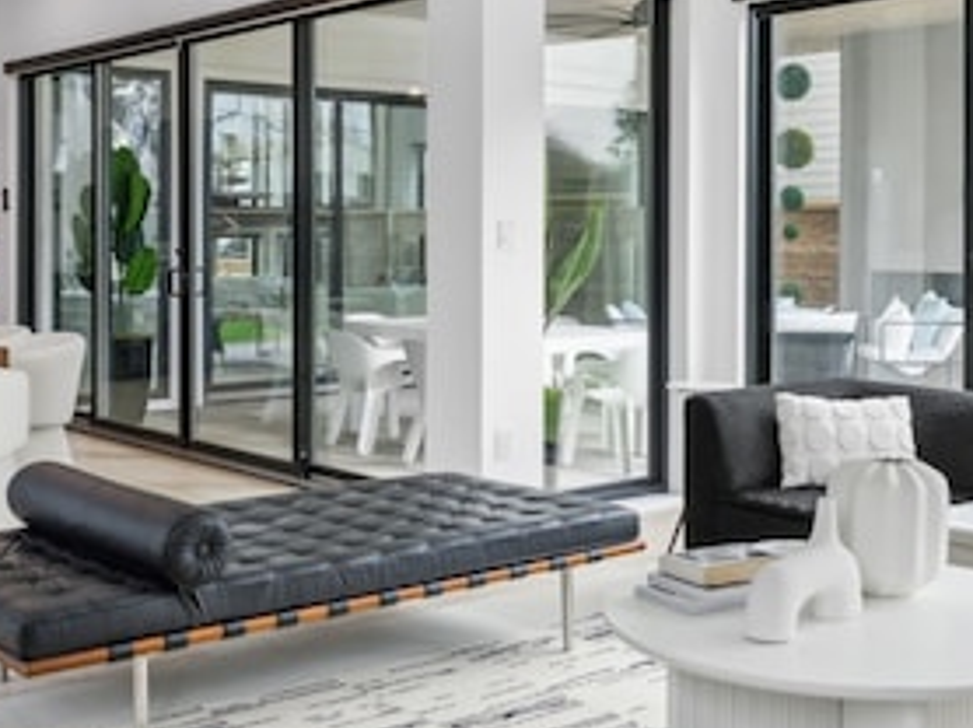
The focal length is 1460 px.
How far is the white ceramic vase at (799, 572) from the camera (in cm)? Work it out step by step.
Endpoints: (830, 494), (751, 640)
Physical span ≈ 32.7 cm
Span in pixels = sqrt((830 - 751)^2 + (640 - 494)^2) = 166 px
Distance = focal length * physical span / span in pixels = 1460 * 32.7 / 166 = 287.6 cm
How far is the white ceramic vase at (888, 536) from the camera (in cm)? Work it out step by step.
Endpoints: (890, 457), (888, 599)
Physical span ≈ 30.3 cm
Span in pixels = sqrt((890 - 888)^2 + (599 - 457)^2) = 142 px
Distance = focal length * physical span / span in pixels = 1460 * 30.3 / 142 = 311.5 cm
